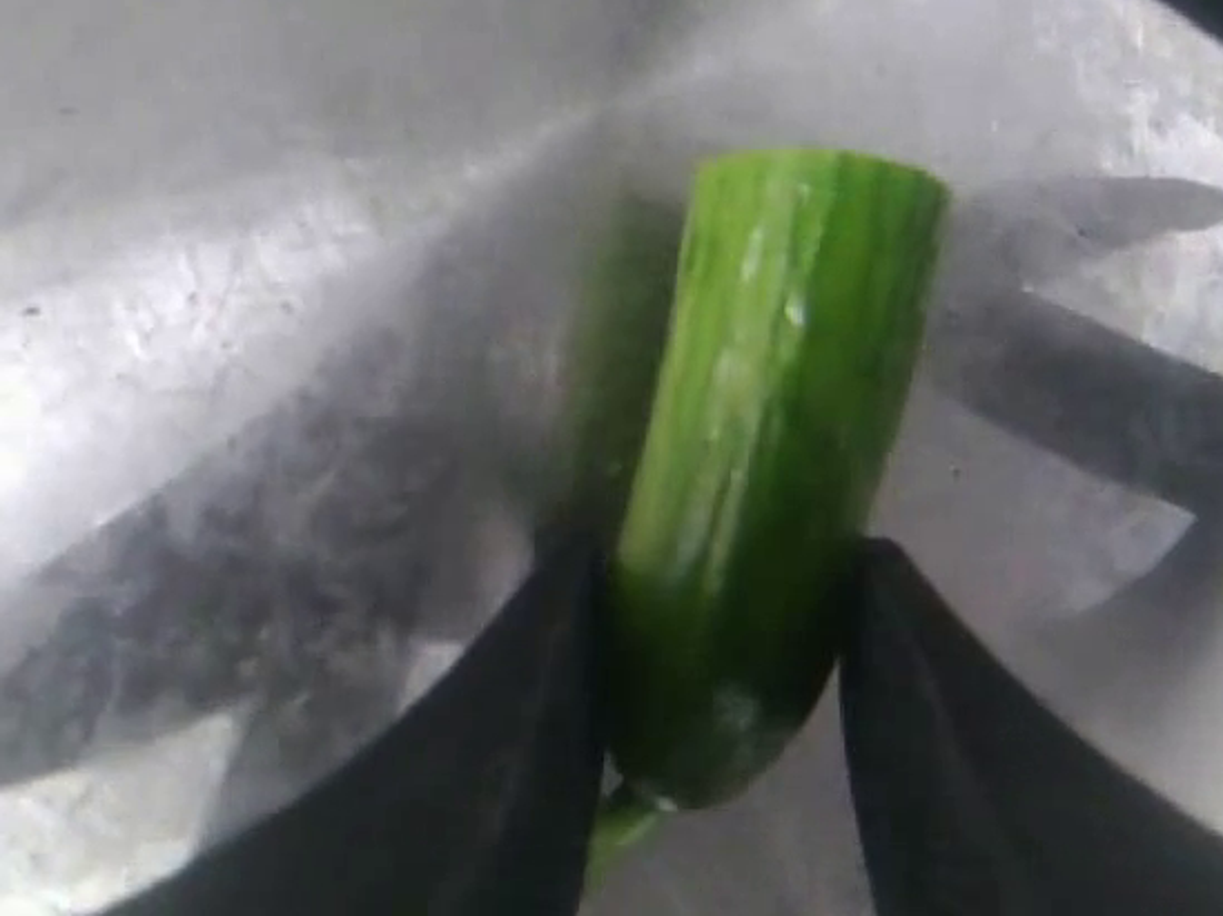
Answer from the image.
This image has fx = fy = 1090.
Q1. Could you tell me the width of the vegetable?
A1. Roughly 2.3 cm

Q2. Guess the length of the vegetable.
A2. Roughly 6.4 cm

